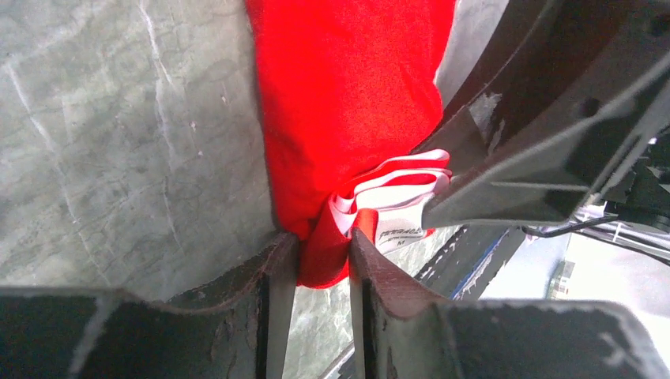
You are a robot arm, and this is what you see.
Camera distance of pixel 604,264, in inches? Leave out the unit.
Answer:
33.1
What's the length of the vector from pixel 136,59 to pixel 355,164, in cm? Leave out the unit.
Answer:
8.0
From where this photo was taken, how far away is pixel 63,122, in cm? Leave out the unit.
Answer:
8.6
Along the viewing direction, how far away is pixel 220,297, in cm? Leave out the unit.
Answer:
7.3
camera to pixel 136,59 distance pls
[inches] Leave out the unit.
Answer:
3.7
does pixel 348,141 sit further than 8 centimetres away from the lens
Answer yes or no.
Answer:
Yes
